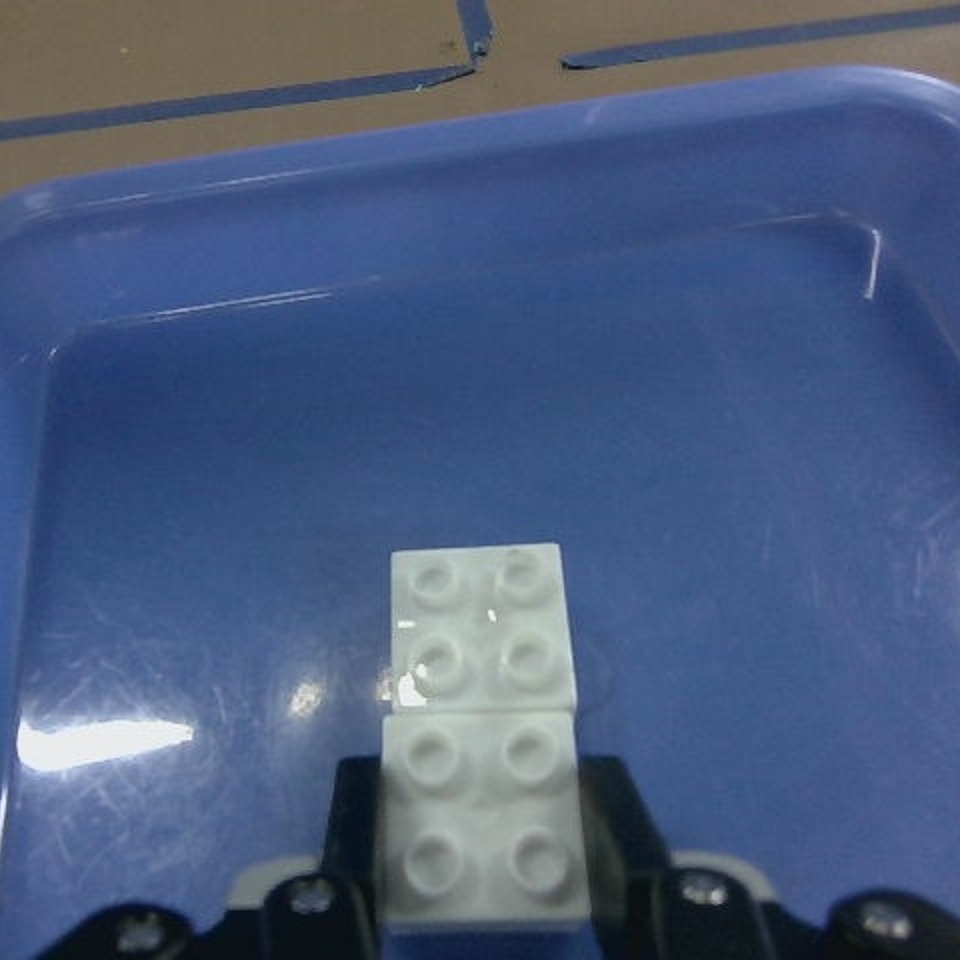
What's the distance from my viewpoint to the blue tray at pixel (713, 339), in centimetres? The depth is 22.7 centimetres.
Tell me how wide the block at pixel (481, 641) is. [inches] Around 1.2 inches across.
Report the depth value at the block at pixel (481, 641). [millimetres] It's roughly 165 millimetres from the lens.
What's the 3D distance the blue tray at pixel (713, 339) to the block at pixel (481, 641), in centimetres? Around 10.7 centimetres, point to point.
